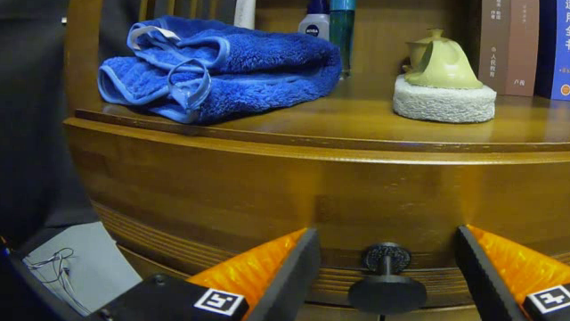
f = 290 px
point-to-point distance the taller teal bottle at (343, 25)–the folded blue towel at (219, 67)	0.251 meters
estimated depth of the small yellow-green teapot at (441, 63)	0.159 meters
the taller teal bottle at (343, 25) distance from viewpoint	0.349 meters
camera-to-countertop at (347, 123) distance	0.165 meters
